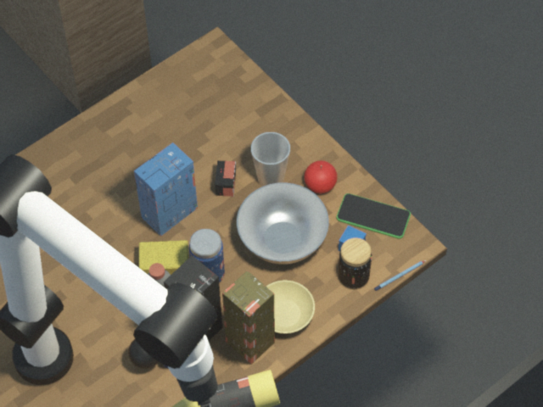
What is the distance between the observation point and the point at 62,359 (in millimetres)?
2654

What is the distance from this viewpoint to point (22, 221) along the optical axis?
2093mm

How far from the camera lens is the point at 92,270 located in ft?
6.768

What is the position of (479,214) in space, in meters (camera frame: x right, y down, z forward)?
(0.598, 0.033, 3.941)

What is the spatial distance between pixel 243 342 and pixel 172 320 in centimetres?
62.6

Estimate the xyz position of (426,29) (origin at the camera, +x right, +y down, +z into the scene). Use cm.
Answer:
(48.6, -54.7, 430.5)

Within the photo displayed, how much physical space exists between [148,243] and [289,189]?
311 mm

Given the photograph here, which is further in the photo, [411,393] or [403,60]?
[403,60]

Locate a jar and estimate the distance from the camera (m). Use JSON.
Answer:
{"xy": [355, 263], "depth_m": 2.686}

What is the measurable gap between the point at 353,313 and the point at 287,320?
13.4 cm

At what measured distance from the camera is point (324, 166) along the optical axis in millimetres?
2854

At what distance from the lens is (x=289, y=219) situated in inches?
112.37

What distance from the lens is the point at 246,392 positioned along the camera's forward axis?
90.48 inches

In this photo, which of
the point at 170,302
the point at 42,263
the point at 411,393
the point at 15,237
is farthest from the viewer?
the point at 411,393

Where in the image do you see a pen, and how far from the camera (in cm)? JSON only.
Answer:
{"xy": [399, 275], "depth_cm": 278.0}

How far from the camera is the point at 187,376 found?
2135 millimetres

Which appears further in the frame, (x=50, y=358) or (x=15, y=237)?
(x=50, y=358)

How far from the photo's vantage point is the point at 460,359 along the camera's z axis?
3.700 m

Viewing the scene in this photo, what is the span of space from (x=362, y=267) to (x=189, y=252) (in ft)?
1.122
